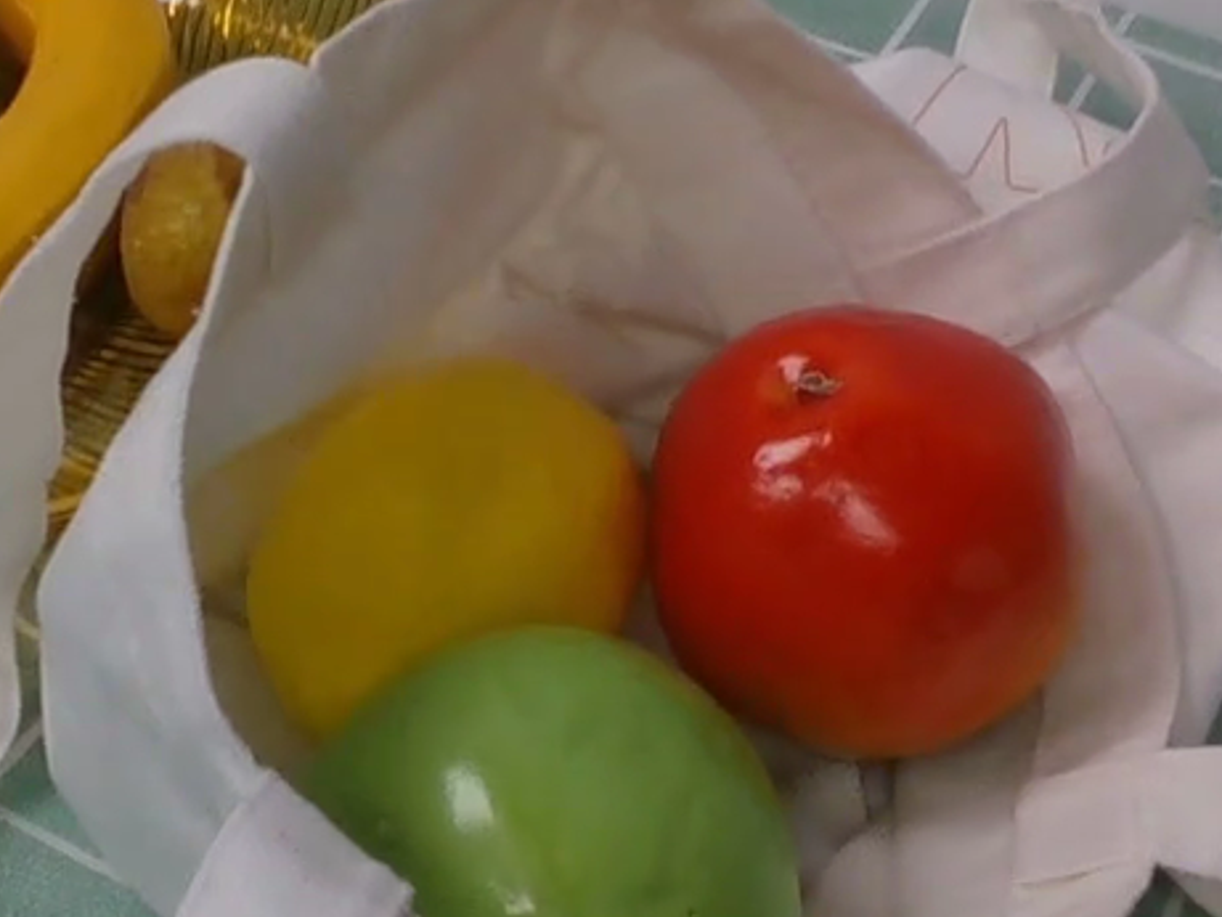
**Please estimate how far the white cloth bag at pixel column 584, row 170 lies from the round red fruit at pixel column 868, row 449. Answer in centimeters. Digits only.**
10.1

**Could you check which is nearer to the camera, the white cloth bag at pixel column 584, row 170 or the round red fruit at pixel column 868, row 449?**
round red fruit

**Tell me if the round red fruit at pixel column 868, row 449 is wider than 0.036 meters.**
yes

